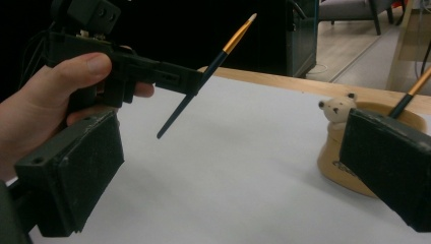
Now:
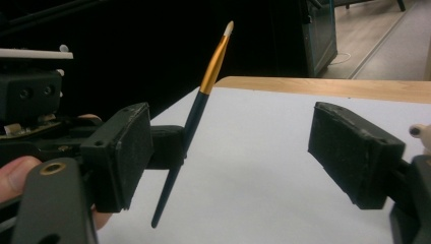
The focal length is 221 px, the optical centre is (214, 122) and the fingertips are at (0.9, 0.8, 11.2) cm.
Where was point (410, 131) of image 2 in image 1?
[318, 104]
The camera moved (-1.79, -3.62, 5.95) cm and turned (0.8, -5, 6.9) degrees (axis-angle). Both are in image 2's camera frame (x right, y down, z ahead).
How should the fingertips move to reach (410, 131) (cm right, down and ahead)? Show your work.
Match in image 1: (318, 104)
Lens distortion: small
Without the rotation = (318, 104) rotated by (-0.8, 5, -6.9) degrees = (339, 92)
Shift in x = 339 - 410 = -71 px
Pixels from centre = 339 - 214 = 125 px
Depth = (focal length · move right - pixels from centre · move ahead) / shift = (221 · (-1.79) - 125 · 5.95) / (-71) = (-395.59 - 743.75) / (-71) = -1139.34 / (-71) = 16.0 cm
Right of the camera = (x - centre x) · depth / focal length = (410 - 214) · 16.0 / 221 = 14.2 cm
Down from the camera = (y - centre y) · depth / focal length = (131 - 122) · 16.0 / 221 = 0.7 cm
From the fingertips = (right, down, depth) - fingertips = (14.2, 0.7, 16.0) - (0.9, 0.8, 11.2) = (13.3, -0.1, 4.8) cm
Between the fingers? no
